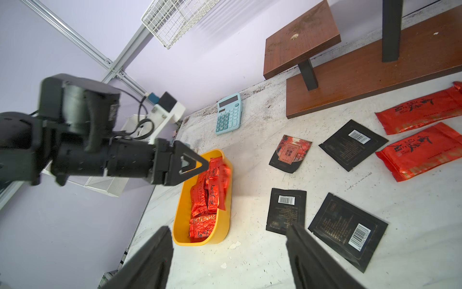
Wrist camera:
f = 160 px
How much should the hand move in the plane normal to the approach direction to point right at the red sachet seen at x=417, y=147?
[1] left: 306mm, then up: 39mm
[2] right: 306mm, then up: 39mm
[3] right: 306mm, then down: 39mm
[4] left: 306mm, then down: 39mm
3

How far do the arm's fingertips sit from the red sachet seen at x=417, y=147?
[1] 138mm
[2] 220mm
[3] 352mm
3

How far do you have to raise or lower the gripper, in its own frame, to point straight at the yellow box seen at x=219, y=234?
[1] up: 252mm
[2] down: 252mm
2

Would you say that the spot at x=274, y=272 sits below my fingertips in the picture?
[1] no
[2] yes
2

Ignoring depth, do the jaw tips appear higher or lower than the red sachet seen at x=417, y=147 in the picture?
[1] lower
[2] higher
1

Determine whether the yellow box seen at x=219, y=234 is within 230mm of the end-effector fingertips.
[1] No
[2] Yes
1

